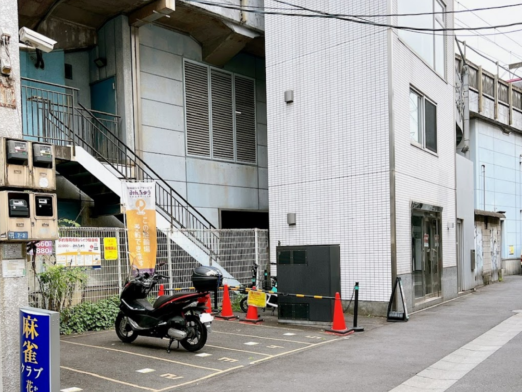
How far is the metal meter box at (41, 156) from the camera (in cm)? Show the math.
Opposite edges: (43, 143), (43, 167)
Real size ≈ 27.1 cm
Apparent size = 167 − 143 = 24 px
Focal length ≈ 520 px
Distance from the camera = focal length × real size ÷ apparent size = 520 × 27.1 ÷ 24 = 587.2 cm
